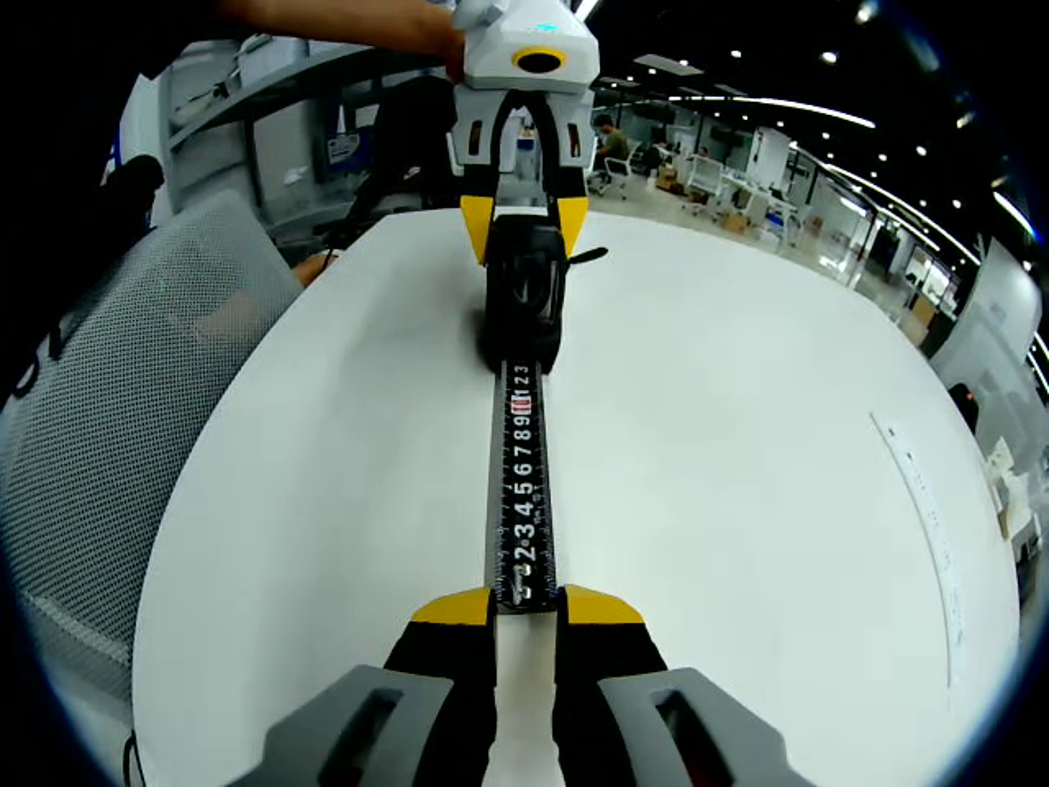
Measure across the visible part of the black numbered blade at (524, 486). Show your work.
Real size ≈ 2.2 cm
Opposite edges: (499, 487), (548, 486)
Size in the image = √((548 − 499)² + (487 − 486)²) = 49 px
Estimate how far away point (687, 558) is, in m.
0.14
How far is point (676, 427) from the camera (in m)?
0.19
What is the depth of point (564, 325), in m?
0.26
